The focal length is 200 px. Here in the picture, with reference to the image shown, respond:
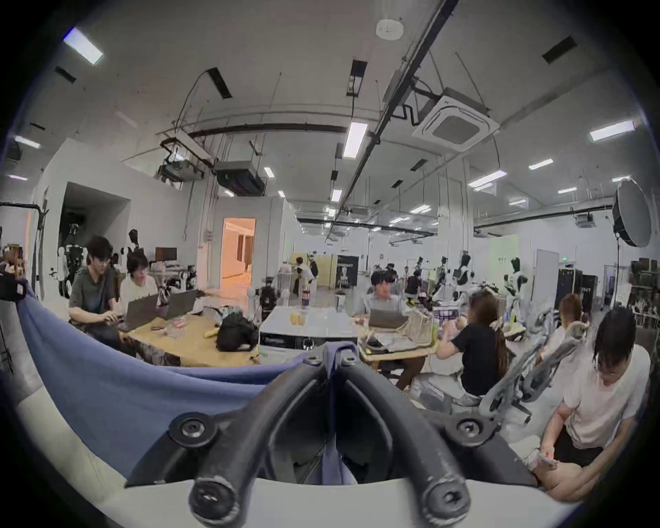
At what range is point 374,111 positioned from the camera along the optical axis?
321.4 centimetres

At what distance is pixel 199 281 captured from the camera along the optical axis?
505.0cm

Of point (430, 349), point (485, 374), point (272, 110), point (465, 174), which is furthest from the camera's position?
point (465, 174)

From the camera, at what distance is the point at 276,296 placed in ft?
7.64

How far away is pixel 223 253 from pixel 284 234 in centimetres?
214.4

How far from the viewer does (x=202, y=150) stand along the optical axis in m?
3.20

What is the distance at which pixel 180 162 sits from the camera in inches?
144.56

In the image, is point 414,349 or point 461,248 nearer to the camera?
point 414,349

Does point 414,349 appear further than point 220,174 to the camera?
No

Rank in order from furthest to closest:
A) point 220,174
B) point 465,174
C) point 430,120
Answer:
point 465,174 → point 220,174 → point 430,120

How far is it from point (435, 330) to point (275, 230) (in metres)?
5.51

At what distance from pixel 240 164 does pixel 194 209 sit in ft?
6.71

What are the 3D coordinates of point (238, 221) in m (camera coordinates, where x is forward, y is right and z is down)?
(5.803, -2.952, -1.387)

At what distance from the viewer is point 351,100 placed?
10.315ft

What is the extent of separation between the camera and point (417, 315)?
118.8 centimetres

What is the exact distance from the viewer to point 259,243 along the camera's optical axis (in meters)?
5.78

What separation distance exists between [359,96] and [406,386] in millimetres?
4855

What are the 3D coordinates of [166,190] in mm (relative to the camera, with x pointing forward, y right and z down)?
(3911, -4534, -2034)

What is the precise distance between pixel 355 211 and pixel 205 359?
7268 mm

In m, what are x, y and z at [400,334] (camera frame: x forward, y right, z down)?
(1.272, 0.504, 0.498)

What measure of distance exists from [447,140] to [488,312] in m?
2.86

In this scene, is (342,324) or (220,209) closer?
(342,324)

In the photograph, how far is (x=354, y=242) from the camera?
717.9 centimetres
